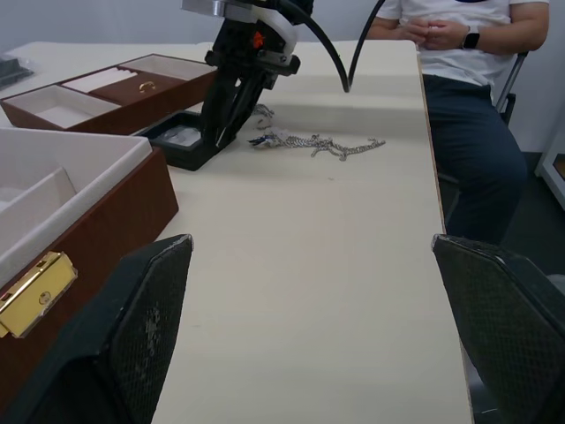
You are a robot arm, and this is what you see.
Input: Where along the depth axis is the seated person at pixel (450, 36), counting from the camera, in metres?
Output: 0.880 m
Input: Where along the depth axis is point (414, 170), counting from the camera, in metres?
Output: 0.272 m
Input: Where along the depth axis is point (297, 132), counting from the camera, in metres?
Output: 0.332 m
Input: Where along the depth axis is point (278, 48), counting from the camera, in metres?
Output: 0.273 m
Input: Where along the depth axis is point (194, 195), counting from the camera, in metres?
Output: 0.263 m
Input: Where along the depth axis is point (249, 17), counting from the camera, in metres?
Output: 0.248 m
